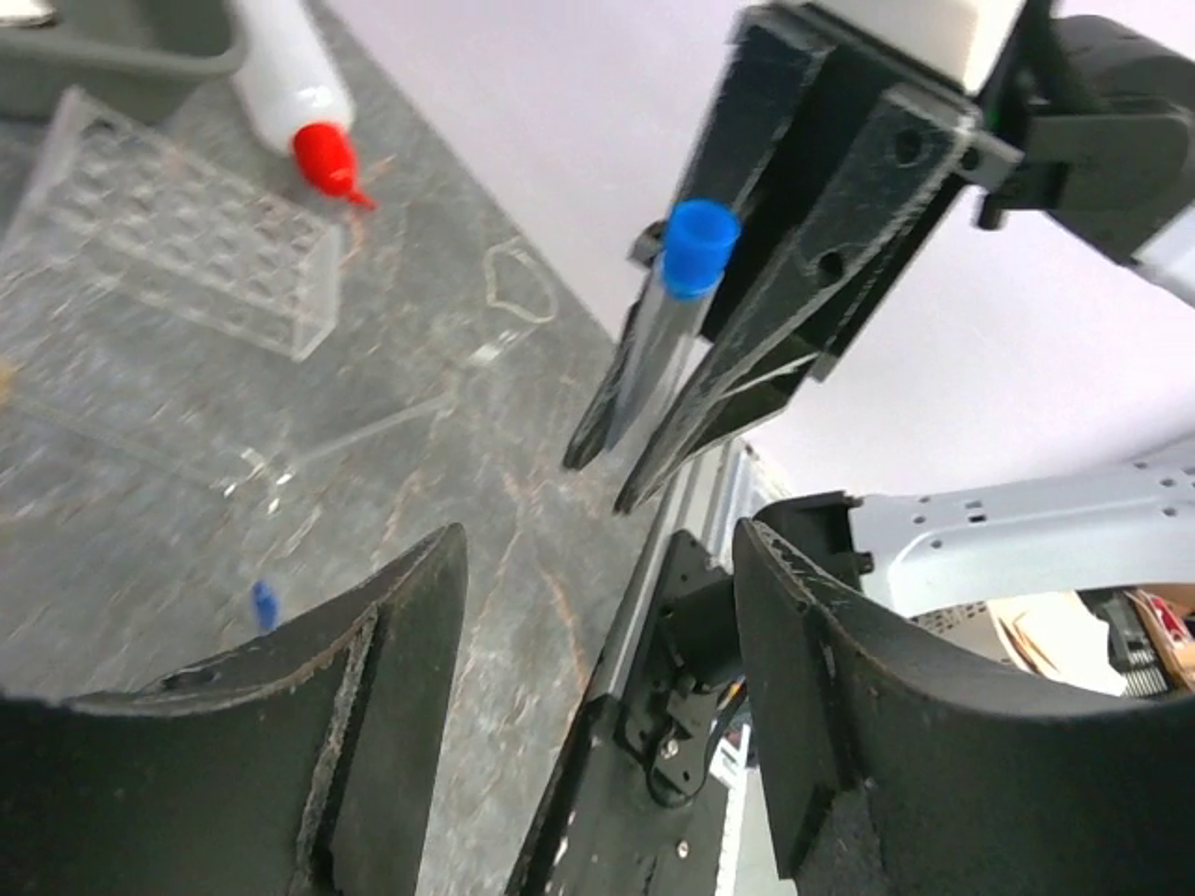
camera to the blue cap at (702, 228) distance pls
~13.6 centimetres
Can I get the width of the blue cap at (702, 228)?
~1.3 centimetres
If you measured the blue cap at (702, 228) with a tape, what would you get along its longest side?
~1.9 centimetres
How far away from the viewer does the grey tray at (139, 55) sit?
~32.5 centimetres
